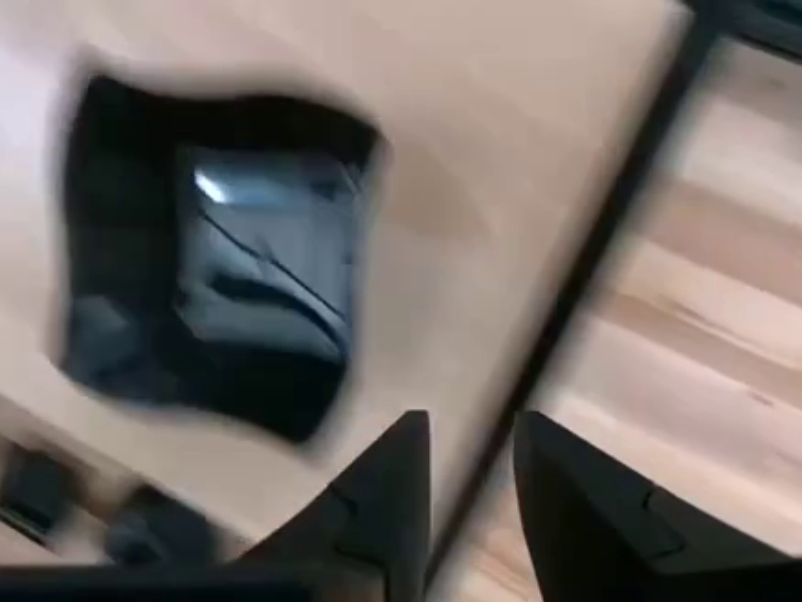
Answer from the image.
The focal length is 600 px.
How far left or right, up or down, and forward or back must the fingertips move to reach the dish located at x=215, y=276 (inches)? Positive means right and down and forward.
(-2.6, -0.5, +2.3)

